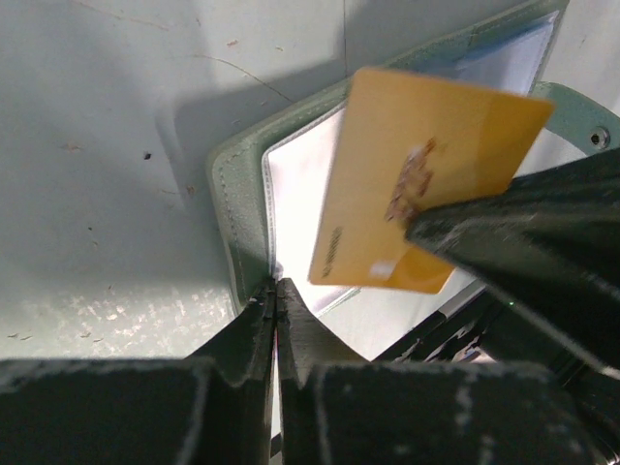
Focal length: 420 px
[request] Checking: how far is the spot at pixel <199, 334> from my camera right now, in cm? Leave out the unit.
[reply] 14.4
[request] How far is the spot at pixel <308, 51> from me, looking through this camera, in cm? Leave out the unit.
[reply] 10.6
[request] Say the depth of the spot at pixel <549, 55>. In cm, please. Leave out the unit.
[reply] 19.3
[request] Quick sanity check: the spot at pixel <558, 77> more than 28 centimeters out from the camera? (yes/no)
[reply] no
